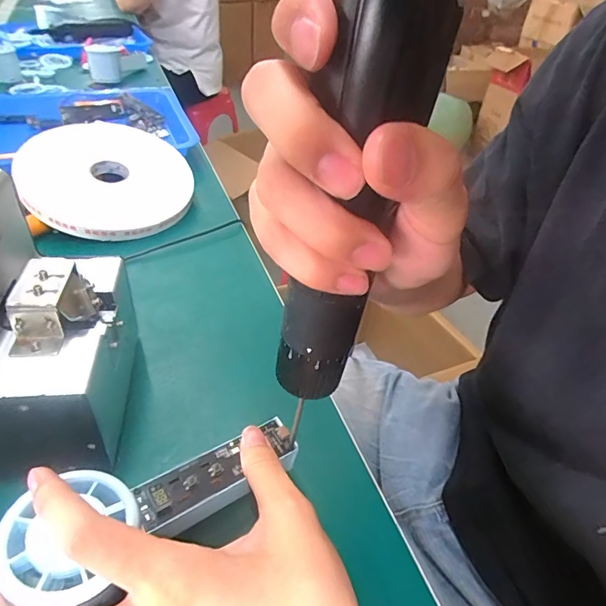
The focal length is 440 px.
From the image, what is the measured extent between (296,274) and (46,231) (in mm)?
398

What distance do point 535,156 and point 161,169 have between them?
1.320ft

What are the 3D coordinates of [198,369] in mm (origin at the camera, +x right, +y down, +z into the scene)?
(-81, 52, 344)

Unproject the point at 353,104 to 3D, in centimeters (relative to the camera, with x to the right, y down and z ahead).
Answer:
(1.5, -5.9, 13.2)

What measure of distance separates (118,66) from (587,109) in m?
0.893

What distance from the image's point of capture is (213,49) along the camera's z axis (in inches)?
66.63

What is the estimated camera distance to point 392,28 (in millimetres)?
123

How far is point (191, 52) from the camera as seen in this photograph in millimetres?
1645

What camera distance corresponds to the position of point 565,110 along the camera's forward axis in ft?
0.926

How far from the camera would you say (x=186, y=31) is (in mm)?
1596

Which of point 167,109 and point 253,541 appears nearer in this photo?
point 253,541

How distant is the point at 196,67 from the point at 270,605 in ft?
6.118

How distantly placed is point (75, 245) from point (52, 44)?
2.755 feet

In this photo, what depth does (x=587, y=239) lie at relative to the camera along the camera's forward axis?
0.892ft

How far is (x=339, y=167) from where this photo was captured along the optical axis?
0.421ft

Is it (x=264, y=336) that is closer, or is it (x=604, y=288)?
(x=604, y=288)

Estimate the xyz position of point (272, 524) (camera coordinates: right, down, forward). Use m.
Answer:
(-0.014, 0.102, 0.205)

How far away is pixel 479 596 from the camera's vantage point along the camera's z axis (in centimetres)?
38.4

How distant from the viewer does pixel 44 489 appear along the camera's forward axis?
0.190 meters

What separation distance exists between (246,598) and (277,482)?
56mm

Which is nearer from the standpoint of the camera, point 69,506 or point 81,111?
point 69,506

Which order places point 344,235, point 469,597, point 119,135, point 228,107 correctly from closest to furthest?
point 344,235 → point 469,597 → point 119,135 → point 228,107

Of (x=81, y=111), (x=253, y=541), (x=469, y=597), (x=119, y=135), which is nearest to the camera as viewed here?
(x=253, y=541)
